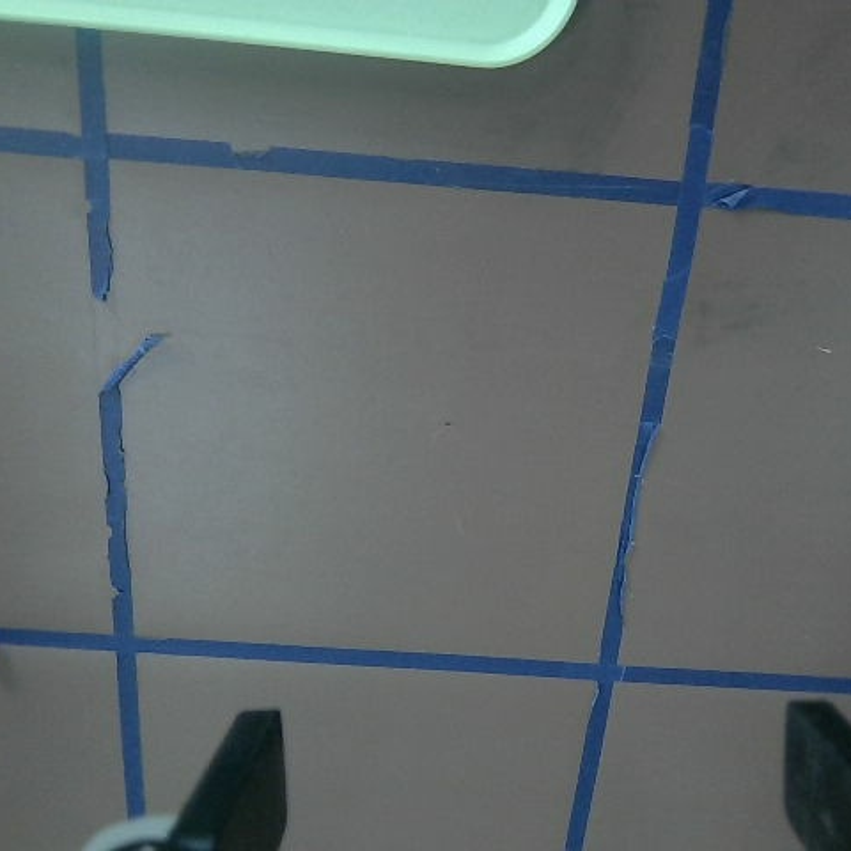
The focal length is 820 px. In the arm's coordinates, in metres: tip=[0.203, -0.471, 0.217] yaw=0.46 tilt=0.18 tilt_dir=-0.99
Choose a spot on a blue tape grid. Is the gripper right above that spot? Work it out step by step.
Blue tape grid: at (100, 146)
Going straight down, the gripper lands at: (486, 417)
Error right in the picture ≈ -0.154 m
Error up in the picture ≈ 0.120 m
Picture right, in the arm's axes = (cos(yaw), sin(yaw)) = (cos(0.46), sin(0.46)) = (0.896, 0.444)
Picture up, in the arm's axes = (-sin(yaw), cos(yaw)) = (-0.444, 0.896)
Move = error right × picture right + error up × picture up = -0.154 × (0.896, 0.444) + 0.120 × (-0.444, 0.896) = (-0.191, 0.039) m
Target = tip + move = (0.203, -0.471) + (-0.191, 0.039) = (0.012, -0.432) m
Distance to move = √((-0.191)² + 0.039²) = 0.195 m
Lined up (within 0.02 m)? 0.195 ≥ 0.02, so no
